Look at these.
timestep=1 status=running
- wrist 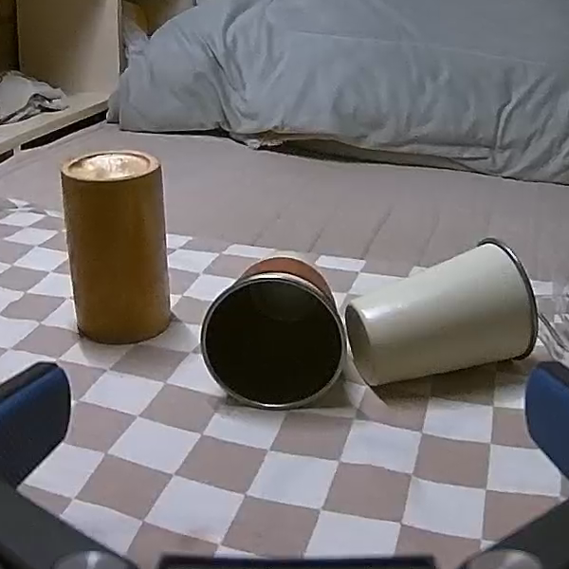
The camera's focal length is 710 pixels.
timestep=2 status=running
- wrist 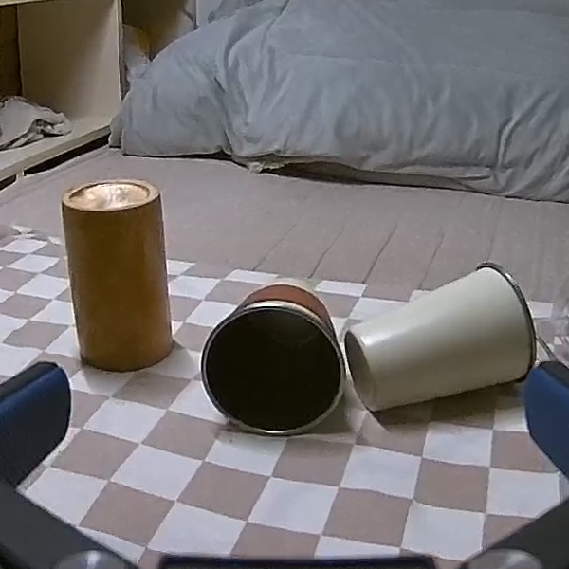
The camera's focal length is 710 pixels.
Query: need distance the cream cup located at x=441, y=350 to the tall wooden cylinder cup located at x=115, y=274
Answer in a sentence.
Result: The cream cup located at x=441, y=350 and the tall wooden cylinder cup located at x=115, y=274 are 21.9 centimeters apart.
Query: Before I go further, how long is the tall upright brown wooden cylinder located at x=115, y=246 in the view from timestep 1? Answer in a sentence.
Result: The estimated length of the tall upright brown wooden cylinder located at x=115, y=246 in the view from timestep 1 is 13.4 centimeters.
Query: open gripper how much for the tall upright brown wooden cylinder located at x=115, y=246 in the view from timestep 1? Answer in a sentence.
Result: In reality, the tall upright brown wooden cylinder located at x=115, y=246 in the view from timestep 1 is 6.9 centimeters wide.
